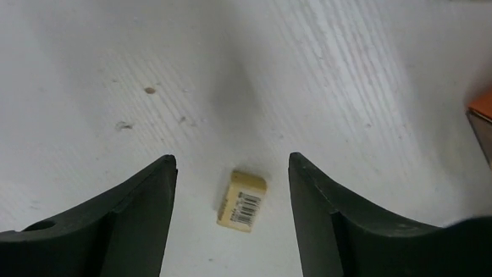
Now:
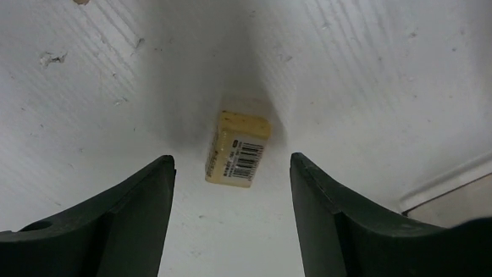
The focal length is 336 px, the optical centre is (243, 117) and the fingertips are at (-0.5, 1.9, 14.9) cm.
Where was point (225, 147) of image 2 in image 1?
[233, 197]
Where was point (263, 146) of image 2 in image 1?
[261, 198]
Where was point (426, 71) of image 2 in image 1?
[382, 152]
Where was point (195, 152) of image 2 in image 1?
[211, 203]
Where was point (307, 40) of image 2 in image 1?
[294, 125]
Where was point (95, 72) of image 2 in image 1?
[150, 137]
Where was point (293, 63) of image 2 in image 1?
[284, 140]
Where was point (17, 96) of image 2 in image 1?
[96, 150]
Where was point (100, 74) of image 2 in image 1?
[153, 138]
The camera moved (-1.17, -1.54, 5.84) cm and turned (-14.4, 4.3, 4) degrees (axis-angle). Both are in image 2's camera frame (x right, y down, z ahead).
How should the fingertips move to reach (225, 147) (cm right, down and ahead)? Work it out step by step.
Match in image 1: (233, 197)
Lens distortion: small
Corrected for the turn = (233, 197) rotated by (14.4, -4.3, -4) degrees = (211, 113)
Disparity in y = 113 − 147 = -34 px
Pixels from centre = 113 − 117 = -4 px
Depth = (focal length × move down − pixels from centre × move ahead) ÷ disparity = (336 × (-1.54) − (-4) × 5.84) ÷ (-34) = (-517.44 − (-23.36)) ÷ (-34) = -494.08 ÷ (-34) = 14.5 cm
Right of the camera = (x − centre x) × depth ÷ focal length = (225 − 243) × 14.5 ÷ 336 = -0.8 cm
Down from the camera = (y − centre y) × depth ÷ focal length = (147 − 117) × 14.5 ÷ 336 = 1.3 cm
From the fingertips = (right, down, depth) − fingertips = (-0.8, 1.3, 14.5) − (-0.5, 1.9, 14.9) = (-0.3, -0.6, -0.4) cm
Between the fingers? yes
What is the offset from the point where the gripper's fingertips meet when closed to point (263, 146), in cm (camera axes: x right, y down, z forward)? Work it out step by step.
Match in image 1: (261, 198)
Lens distortion: small
Corrected for the turn = (261, 198) rotated by (14.4, -4.3, -4) degrees = (238, 111)
Disparity in y = 111 − 146 = -35 px
Pixels from centre = 111 − 117 = -6 px
Depth = (focal length × move down − pixels from centre × move ahead) ÷ disparity = (336 × (-1.54) − (-6) × 5.84) ÷ (-35) = (-517.44 − (-35.04)) ÷ (-35) = -482.4 ÷ (-35) = 13.8 cm
Right of the camera = (x − centre x) × depth ÷ focal length = (263 − 243) × 13.8 ÷ 336 = 0.8 cm
Down from the camera = (y − centre y) × depth ÷ focal length = (146 − 117) × 13.8 ÷ 336 = 1.2 cm
From the fingertips = (right, down, depth) − fingertips = (0.8, 1.2, 13.8) − (-0.5, 1.9, 14.9) = (1.3, -0.7, -1.1) cm
Between the fingers? maybe
